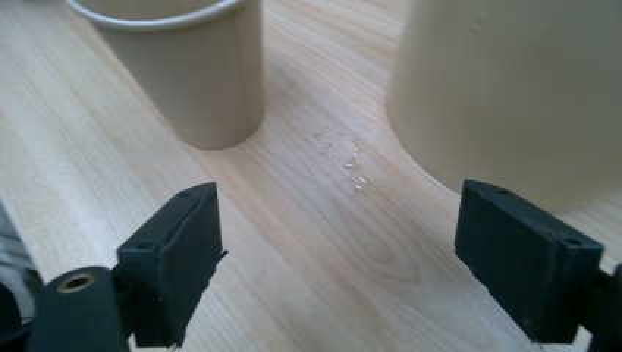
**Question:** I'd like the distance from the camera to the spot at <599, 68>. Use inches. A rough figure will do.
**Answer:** roughly 4 in

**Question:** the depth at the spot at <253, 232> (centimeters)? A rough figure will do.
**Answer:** roughly 15 cm

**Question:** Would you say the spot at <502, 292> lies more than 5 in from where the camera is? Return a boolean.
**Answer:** false

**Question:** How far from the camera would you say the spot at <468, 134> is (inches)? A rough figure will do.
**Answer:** roughly 5 in

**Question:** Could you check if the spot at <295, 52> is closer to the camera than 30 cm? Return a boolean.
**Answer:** true

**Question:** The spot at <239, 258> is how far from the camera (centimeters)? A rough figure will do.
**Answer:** roughly 14 cm

